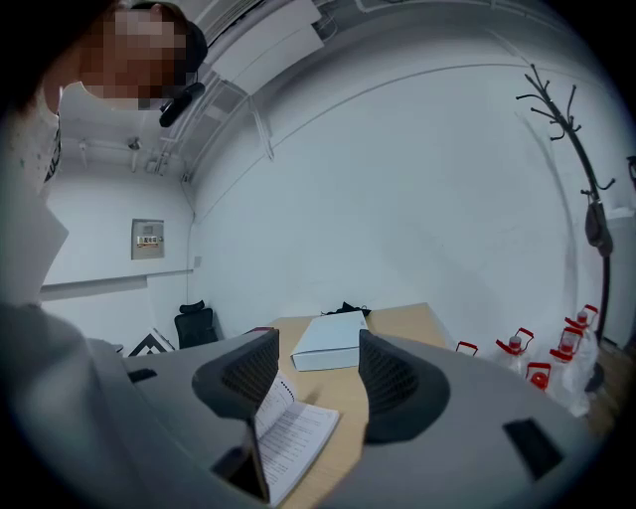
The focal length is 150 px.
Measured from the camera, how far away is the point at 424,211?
62.1 centimetres

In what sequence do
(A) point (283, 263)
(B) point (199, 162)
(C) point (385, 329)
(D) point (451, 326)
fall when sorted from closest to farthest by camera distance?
(C) point (385, 329)
(D) point (451, 326)
(A) point (283, 263)
(B) point (199, 162)

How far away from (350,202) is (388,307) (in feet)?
1.991

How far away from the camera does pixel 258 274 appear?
1171 millimetres

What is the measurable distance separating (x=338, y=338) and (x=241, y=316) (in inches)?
50.14

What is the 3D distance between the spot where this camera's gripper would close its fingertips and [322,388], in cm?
33.7

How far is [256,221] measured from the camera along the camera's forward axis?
1153mm

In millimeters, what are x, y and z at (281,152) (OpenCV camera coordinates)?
(-284, -800, 1012)

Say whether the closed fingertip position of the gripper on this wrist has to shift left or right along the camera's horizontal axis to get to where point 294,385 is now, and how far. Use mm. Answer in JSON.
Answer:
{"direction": "left", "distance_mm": 57}

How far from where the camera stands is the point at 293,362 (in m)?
0.394

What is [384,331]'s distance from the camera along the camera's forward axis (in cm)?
50.7

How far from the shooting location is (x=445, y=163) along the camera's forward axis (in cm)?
54.2

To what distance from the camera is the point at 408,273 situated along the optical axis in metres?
0.673

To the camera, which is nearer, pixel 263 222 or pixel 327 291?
pixel 327 291

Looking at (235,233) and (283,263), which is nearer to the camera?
(283,263)

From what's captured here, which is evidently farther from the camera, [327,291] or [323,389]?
[327,291]

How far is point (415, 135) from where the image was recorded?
59.3 cm

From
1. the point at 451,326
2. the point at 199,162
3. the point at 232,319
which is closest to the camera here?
the point at 451,326

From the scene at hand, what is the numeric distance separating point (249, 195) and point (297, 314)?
1.060m

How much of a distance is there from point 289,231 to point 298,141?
2.209ft

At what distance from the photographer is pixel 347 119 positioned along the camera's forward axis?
762 mm

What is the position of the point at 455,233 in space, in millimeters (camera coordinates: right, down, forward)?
(644, -106, 555)

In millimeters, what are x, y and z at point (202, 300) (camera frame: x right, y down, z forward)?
(-1514, 587, 1627)

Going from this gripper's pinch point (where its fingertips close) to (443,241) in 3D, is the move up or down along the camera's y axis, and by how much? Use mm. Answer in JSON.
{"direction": "up", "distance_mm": 122}

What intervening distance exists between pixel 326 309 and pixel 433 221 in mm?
767

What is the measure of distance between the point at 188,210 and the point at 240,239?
1.436m

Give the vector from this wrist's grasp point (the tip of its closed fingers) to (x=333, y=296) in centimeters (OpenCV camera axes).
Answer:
(9.7, 19.2, 76.7)
